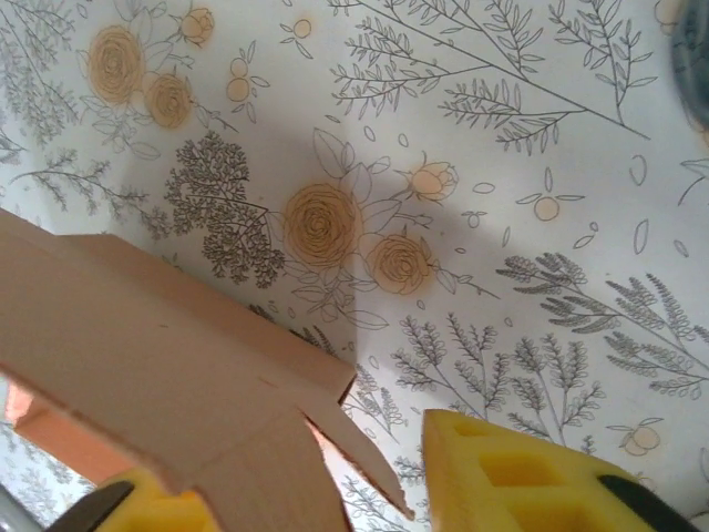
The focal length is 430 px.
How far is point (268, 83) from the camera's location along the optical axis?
0.667 ft

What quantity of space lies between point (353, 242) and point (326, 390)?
0.067 metres

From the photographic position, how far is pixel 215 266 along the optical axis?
0.229 metres

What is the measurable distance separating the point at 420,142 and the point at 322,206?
0.053 metres

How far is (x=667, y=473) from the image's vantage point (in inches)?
6.69

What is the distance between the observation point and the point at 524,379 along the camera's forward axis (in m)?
0.183

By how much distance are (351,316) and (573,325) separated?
9.6cm

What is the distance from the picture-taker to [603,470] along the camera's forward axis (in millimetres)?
64

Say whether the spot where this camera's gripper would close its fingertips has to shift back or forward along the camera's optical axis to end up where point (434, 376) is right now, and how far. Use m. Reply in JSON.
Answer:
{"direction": "forward", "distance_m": 0.103}

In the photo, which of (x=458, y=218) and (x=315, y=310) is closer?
(x=458, y=218)

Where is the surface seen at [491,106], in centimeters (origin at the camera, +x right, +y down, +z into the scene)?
(5.3, -6.3, 17.2)

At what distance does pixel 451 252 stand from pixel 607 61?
0.298 feet

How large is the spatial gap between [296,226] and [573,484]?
0.550ft

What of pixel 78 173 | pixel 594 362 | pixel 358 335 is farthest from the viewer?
pixel 78 173

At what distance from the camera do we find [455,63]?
0.174 metres

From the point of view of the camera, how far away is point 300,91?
7.81 inches

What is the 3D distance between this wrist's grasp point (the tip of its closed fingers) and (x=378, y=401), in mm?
119

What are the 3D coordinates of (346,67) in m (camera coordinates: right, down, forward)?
(-0.005, -0.087, 0.190)

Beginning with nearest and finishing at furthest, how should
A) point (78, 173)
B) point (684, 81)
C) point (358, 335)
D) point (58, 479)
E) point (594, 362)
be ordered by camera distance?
point (684, 81) < point (594, 362) < point (358, 335) < point (78, 173) < point (58, 479)

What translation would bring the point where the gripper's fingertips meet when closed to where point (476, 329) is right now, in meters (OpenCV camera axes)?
(0.050, -0.008, 0.094)

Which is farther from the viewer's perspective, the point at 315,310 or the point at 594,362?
the point at 315,310

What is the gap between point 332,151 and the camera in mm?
197

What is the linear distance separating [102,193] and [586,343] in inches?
10.31

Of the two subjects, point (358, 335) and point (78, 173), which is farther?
point (78, 173)

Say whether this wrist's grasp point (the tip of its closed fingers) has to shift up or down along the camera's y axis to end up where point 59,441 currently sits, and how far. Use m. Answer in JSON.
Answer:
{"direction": "down", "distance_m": 0.057}

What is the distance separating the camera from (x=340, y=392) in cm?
18.9

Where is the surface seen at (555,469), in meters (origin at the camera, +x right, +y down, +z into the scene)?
(0.030, 0.031, 0.065)
